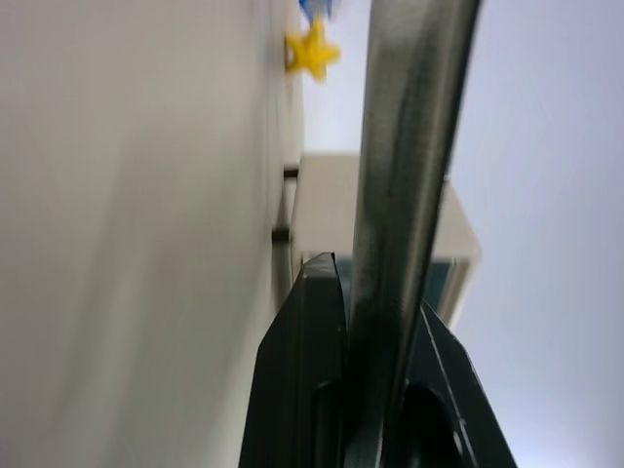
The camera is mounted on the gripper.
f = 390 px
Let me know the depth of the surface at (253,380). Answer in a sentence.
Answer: Measured from the camera, the surface at (253,380) is 63 mm away.
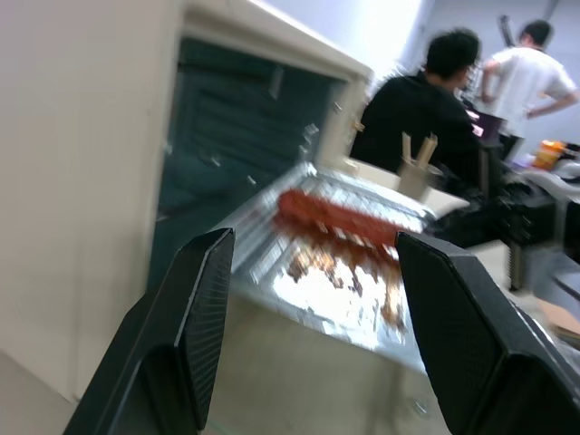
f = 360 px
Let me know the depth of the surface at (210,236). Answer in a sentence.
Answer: Measured from the camera, the surface at (210,236) is 103 mm away.
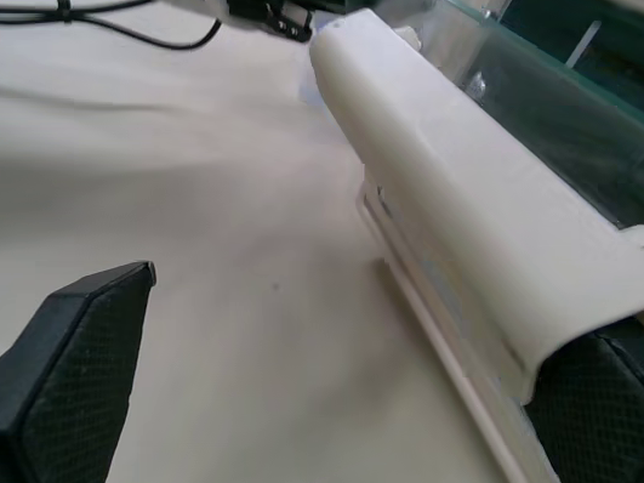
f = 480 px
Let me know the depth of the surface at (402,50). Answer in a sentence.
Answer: Measured from the camera, the surface at (402,50) is 122 mm away.
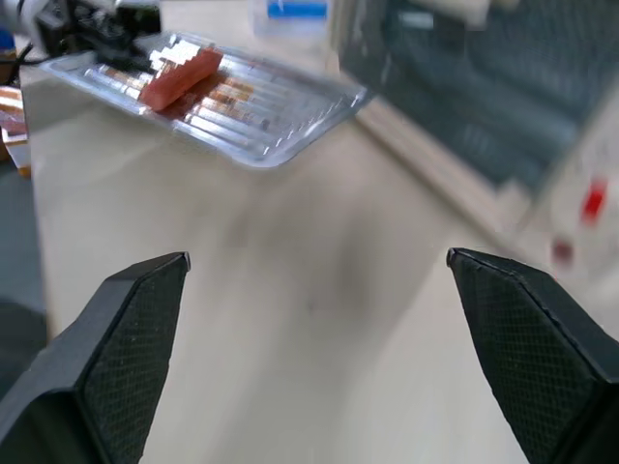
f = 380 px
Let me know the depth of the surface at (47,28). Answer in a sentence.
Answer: Measured from the camera, the surface at (47,28) is 315 mm away.
